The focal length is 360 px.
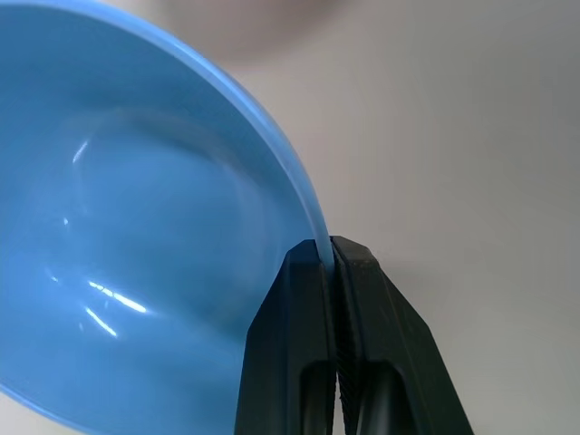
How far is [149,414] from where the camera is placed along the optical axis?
0.134 metres

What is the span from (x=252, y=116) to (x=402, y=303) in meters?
0.046

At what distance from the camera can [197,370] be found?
0.138 meters

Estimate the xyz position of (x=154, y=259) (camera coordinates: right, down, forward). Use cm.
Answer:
(-5.3, 1.6, 13.8)

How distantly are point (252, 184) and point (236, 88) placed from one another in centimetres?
4.8

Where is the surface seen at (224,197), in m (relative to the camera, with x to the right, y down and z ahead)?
(-0.022, -0.007, 0.120)

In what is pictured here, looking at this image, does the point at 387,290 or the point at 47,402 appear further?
the point at 47,402

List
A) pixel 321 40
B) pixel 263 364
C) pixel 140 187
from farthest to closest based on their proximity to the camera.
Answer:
pixel 321 40 > pixel 140 187 > pixel 263 364

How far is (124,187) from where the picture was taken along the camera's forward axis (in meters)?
0.129

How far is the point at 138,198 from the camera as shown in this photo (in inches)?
5.10

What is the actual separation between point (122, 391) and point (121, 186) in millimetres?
80

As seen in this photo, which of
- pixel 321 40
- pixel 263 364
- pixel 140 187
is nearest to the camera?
pixel 263 364

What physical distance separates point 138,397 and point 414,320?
0.119 metres

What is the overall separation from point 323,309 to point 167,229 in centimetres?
8.4

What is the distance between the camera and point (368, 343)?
61 millimetres

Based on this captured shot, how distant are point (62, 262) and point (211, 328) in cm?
6.7

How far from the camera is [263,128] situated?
6.9cm

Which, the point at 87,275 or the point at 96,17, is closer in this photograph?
the point at 96,17

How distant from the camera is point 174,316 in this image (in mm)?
144

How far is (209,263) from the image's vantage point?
0.132 metres

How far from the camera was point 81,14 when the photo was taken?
0.064 meters

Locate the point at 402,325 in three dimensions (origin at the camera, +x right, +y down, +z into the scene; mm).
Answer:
(21, 20, 65)

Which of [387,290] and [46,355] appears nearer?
[387,290]
